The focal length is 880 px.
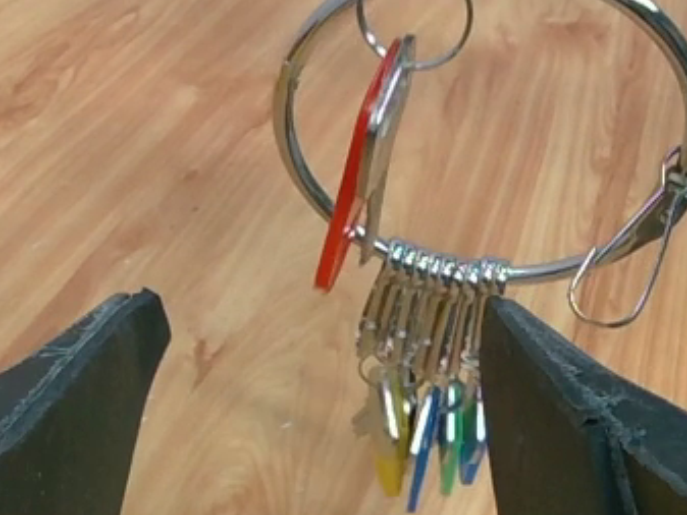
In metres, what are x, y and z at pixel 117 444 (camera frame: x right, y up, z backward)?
(-0.033, -0.027, -0.127)

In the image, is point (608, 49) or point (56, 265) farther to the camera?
point (608, 49)

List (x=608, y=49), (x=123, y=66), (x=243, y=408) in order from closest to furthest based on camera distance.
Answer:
1. (x=243, y=408)
2. (x=123, y=66)
3. (x=608, y=49)

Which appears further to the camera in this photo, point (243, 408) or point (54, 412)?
point (243, 408)

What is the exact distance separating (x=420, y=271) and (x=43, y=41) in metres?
0.37

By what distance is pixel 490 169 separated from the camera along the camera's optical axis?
46.0 centimetres

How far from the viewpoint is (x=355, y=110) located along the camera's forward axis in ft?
1.57

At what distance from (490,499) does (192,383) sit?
0.391ft

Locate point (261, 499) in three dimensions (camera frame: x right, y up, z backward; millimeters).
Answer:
(-29, -85, -313)

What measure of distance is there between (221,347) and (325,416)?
5.2 centimetres

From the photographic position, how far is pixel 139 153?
434 millimetres

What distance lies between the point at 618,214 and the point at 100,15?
0.32 metres

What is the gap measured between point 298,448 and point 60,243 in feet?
0.47

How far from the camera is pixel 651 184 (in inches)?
18.37

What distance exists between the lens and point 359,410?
34.4cm

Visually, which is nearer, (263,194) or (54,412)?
(54,412)

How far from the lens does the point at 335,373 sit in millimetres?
356

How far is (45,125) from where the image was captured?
0.44 metres

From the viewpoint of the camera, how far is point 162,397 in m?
0.34

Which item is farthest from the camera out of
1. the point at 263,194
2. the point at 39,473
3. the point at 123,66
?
the point at 123,66

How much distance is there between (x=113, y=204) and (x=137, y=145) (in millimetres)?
44

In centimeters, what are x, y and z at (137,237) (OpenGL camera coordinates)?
(-9.3, 0.9, -39.5)

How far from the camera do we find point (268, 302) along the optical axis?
1.237 feet
